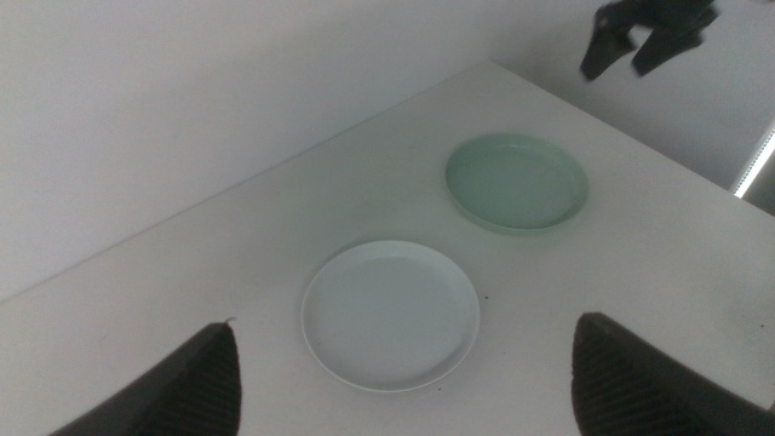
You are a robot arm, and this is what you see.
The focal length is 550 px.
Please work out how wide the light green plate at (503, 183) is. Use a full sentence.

The estimated width of the light green plate at (503, 183) is 0.184 m.

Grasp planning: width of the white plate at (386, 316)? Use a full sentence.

The width of the white plate at (386, 316) is 0.193 m.

